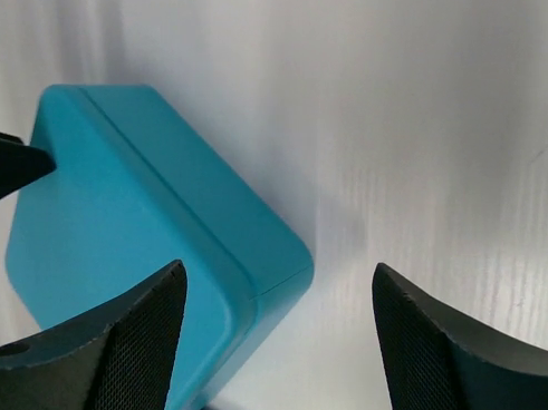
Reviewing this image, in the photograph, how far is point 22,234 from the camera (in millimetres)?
301

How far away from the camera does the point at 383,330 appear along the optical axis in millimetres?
130

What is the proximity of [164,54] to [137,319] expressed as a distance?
219 millimetres

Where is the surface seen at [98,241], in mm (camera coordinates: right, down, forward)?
(-98, 20, 245)

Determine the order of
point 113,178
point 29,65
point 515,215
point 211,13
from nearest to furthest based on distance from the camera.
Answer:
point 515,215
point 113,178
point 211,13
point 29,65

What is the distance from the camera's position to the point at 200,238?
20.8 cm

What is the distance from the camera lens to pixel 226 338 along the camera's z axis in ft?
0.65

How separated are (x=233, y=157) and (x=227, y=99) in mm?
34

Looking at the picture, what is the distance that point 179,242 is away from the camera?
8.11 inches

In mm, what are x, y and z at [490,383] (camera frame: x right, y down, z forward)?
(32, 27, 63)

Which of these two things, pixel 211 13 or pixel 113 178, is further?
pixel 211 13

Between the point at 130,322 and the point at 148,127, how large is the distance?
6.97 inches

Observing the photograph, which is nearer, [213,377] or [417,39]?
[417,39]

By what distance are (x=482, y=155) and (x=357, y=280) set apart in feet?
0.29

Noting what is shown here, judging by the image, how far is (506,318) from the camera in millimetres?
191

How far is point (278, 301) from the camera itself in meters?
0.22

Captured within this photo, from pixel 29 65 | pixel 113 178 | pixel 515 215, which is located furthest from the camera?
pixel 29 65

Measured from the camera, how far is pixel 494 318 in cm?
19.4

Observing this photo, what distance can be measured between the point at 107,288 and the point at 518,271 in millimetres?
212

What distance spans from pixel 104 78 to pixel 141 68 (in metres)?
0.04

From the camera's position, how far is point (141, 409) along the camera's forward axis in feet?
0.34

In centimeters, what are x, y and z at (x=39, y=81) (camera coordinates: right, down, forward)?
(-19.4, -10.2, 36.8)

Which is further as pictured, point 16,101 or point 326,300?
point 16,101
